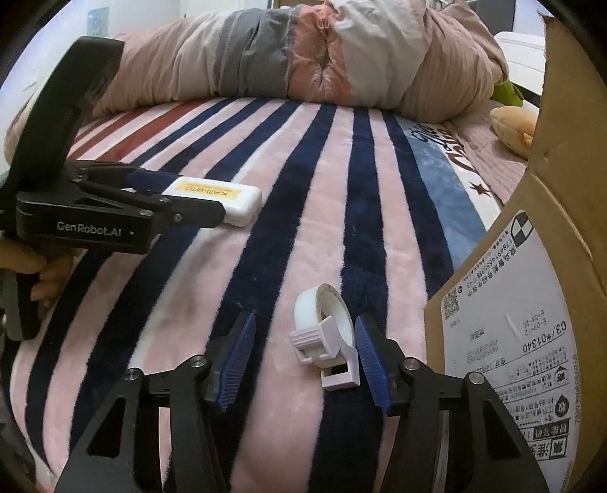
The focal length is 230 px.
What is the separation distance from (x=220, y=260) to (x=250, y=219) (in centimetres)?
4.0

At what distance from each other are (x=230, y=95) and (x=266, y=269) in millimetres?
467

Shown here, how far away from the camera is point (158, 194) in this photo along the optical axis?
0.365 feet

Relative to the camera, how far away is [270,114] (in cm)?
34.1

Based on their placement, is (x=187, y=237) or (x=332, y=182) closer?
(x=187, y=237)

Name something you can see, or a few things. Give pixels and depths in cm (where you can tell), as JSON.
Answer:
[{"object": "cardboard box", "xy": [531, 303]}, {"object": "white tape dispenser", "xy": [330, 337], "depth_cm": 9.3}]

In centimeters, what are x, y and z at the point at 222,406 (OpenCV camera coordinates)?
(-2.6, 4.8, 6.1)

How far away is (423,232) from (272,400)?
170 mm

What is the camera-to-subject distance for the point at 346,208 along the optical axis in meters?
0.189

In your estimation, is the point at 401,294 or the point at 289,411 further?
the point at 401,294

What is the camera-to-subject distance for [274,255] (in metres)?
0.153

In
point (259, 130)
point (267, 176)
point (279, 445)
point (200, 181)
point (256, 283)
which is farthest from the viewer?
point (259, 130)

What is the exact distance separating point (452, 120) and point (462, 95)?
0.100 m

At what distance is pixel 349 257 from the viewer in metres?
0.157

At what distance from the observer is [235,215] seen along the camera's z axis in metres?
0.159

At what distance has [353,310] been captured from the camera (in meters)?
0.132

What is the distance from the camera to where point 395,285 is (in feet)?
0.477

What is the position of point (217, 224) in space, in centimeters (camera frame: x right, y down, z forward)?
(-5.9, -2.3, 15.2)
